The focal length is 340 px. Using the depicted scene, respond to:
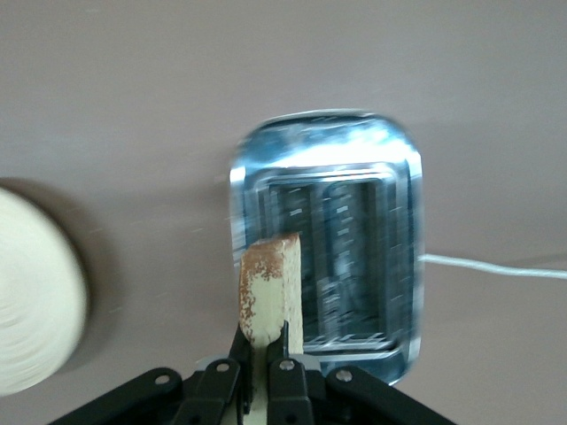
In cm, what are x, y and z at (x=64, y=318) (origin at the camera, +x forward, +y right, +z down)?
(47.7, -31.1, 14.7)

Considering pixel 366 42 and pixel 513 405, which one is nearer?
pixel 366 42

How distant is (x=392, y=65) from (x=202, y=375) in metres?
0.423

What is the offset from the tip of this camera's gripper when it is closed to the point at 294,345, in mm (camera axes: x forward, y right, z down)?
(18, 16, 10)

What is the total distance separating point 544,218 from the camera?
449 mm

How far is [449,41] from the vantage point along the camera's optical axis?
41.6 centimetres

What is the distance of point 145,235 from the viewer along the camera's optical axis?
0.475m

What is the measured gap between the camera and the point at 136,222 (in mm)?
472

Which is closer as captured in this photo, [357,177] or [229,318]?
[357,177]

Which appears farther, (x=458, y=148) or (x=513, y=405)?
(x=513, y=405)

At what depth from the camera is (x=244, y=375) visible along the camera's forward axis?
0.125 m

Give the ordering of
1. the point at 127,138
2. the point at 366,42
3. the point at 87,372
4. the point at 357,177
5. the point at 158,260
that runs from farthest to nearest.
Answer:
the point at 87,372, the point at 158,260, the point at 127,138, the point at 366,42, the point at 357,177

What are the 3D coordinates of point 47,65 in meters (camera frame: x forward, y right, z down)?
(0.438, -0.308, -0.191)

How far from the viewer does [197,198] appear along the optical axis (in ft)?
1.516

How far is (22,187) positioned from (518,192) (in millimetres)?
670

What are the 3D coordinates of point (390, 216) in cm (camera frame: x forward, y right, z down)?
(27.9, 8.5, 0.2)

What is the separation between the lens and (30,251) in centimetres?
46.1

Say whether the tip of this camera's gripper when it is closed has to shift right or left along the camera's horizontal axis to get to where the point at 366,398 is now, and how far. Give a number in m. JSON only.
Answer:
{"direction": "right", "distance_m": 0.034}

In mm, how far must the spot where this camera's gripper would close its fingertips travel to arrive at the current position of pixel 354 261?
148

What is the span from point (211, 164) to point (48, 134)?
223 millimetres

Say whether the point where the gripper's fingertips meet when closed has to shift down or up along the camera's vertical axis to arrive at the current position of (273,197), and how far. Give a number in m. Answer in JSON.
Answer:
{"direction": "up", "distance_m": 0.073}

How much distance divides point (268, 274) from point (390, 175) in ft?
0.549

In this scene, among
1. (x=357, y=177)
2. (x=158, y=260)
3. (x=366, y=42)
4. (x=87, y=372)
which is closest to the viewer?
(x=357, y=177)

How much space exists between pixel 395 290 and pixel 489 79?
311 millimetres

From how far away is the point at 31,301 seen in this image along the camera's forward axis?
0.480m

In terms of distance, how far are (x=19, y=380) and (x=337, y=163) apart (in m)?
0.559

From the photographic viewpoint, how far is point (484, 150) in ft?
1.433
